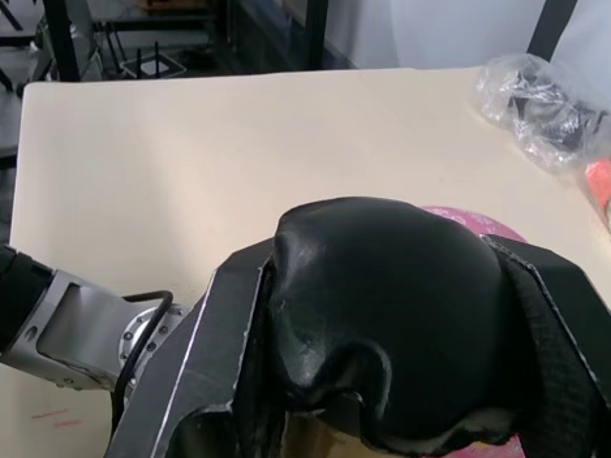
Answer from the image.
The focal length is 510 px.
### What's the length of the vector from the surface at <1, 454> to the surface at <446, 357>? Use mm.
They're about 379 millimetres apart.

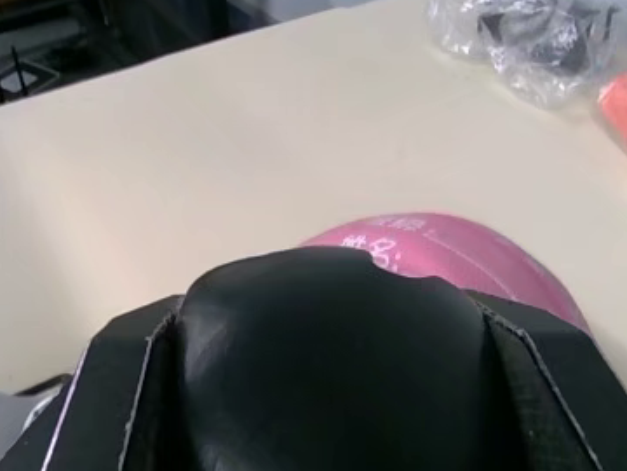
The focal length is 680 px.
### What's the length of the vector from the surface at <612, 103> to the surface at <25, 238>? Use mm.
They're about 551 millimetres apart.

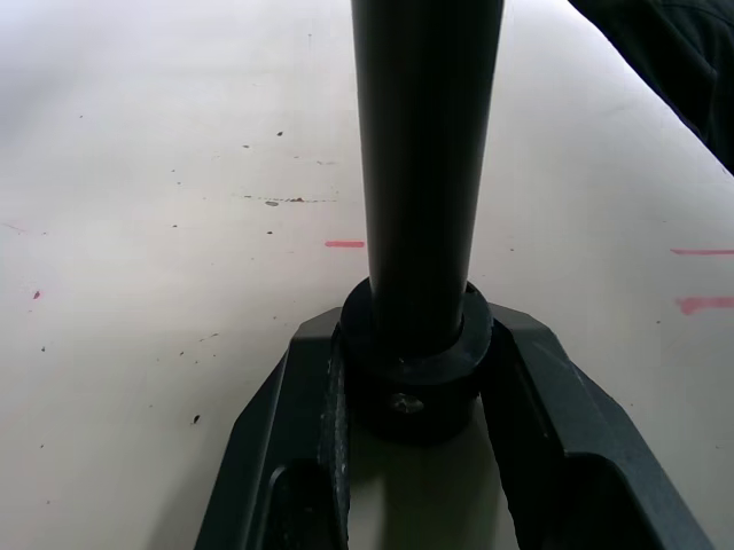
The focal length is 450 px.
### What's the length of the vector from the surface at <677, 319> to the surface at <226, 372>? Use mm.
They're about 112 millimetres apart.

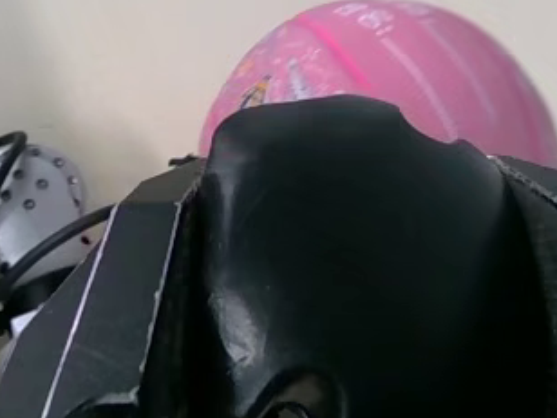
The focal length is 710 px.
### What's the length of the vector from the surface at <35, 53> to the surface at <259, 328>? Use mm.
They're about 510 millimetres apart.

